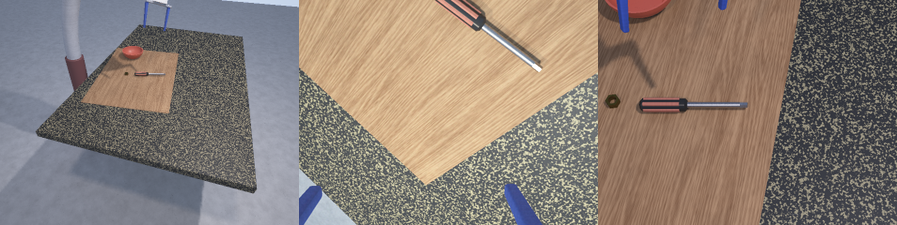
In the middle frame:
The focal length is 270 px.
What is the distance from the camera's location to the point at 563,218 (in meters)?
0.402

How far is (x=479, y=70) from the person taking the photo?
0.330 meters

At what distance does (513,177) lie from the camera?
391mm

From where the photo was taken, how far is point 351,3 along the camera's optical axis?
331 mm

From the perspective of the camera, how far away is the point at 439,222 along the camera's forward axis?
47.7 centimetres

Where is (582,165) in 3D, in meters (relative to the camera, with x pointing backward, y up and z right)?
(-0.354, -0.066, 0.170)

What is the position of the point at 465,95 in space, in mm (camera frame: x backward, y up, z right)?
(-350, 21, 21)

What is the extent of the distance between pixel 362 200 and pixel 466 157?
0.240m

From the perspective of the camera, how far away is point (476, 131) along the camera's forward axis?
37.0 cm

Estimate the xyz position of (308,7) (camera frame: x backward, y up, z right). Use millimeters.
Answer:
(-349, 135, -181)

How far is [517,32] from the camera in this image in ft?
0.981

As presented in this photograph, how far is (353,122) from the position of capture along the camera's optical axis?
1.384 feet

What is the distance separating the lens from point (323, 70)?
0.390 meters
